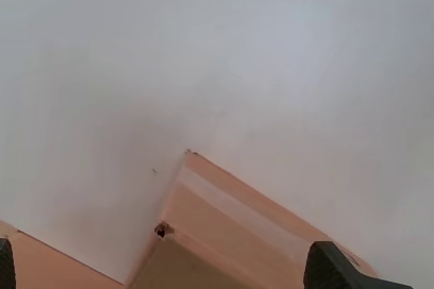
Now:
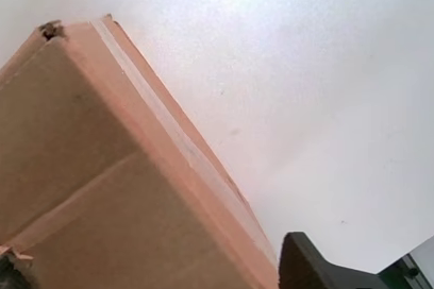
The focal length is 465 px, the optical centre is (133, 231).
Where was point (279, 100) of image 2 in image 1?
[357, 158]
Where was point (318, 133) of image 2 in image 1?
[408, 173]
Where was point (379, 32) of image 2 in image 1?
[430, 70]
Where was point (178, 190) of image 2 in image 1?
out of view
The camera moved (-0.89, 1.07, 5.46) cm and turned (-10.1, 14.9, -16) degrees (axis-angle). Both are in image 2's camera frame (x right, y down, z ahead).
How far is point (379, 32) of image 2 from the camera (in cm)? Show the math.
Match in image 1: (430, 70)
Lens distortion: too large to triangulate
Depth ≈ 34.0 cm
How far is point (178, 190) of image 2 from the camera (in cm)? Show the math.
Match in image 1: out of view, so can't triangulate
Depth ≈ 12.6 cm
